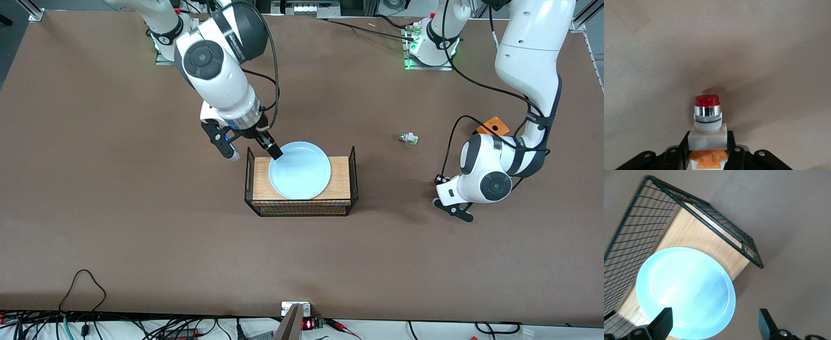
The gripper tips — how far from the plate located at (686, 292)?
roughly 0.125 m
